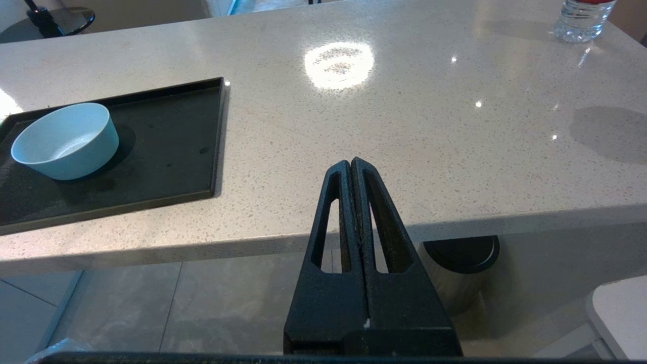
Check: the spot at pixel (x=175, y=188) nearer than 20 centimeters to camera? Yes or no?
no

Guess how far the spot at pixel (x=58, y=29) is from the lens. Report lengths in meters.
Somewhere near 1.403 meters.

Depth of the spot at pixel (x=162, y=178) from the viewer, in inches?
Its depth is about 15.7 inches.

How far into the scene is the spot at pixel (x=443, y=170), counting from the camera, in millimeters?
Roughly 362 millimeters.

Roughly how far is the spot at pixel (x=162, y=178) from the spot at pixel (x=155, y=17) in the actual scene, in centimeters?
That's roughly 208.5 centimeters.

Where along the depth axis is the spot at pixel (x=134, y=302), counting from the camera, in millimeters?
About 1135 millimeters from the camera.

